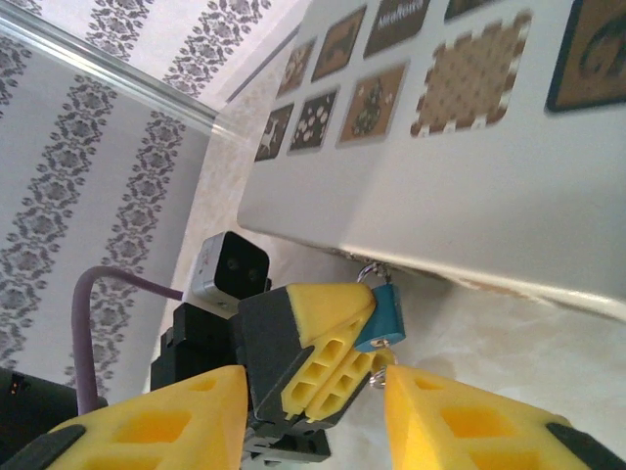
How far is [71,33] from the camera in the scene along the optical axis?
0.648m

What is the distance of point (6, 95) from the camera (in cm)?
60.8

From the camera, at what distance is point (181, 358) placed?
0.575 ft

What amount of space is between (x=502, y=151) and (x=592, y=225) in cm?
3.5

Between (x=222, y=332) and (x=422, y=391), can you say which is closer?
(x=422, y=391)

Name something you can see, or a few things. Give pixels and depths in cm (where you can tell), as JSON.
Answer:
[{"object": "little metal ring", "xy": [377, 376]}, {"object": "padlock", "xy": [383, 311], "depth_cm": 16.8}]

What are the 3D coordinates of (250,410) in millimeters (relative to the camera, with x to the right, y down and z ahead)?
(-27, 73, 164)

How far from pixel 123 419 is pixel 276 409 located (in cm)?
10.8

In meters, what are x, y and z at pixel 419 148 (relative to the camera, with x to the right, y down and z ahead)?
(0.039, -0.033, 0.141)

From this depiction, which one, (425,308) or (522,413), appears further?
(425,308)

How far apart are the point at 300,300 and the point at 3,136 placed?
0.668 meters

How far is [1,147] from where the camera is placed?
59.3 centimetres

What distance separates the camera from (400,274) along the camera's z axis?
24.4cm

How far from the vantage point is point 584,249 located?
0.088 metres

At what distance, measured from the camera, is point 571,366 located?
0.155 metres

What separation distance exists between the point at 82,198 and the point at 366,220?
648 millimetres

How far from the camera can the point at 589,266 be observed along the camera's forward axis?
8.6 cm
